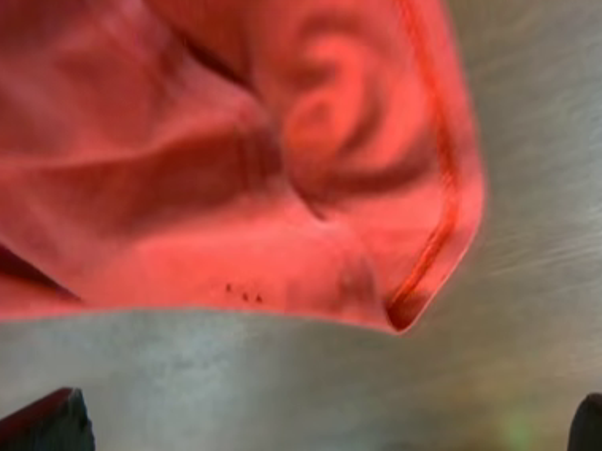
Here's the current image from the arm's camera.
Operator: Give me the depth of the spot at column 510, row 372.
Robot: around 22.0 cm
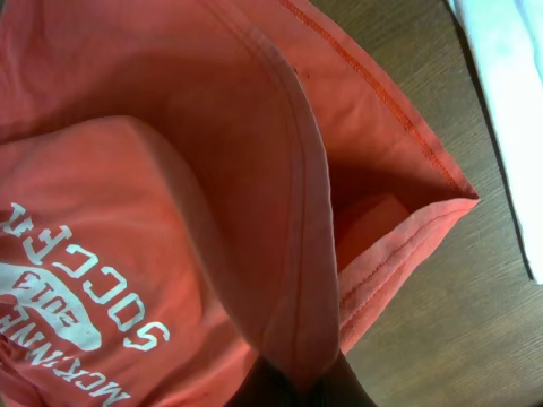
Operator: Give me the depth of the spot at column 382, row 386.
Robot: around 33.2 cm
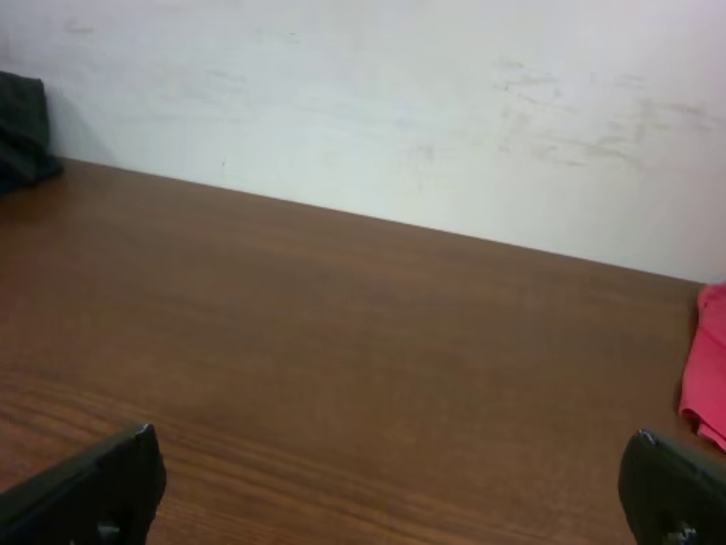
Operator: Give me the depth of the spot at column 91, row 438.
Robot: around 30.2 cm
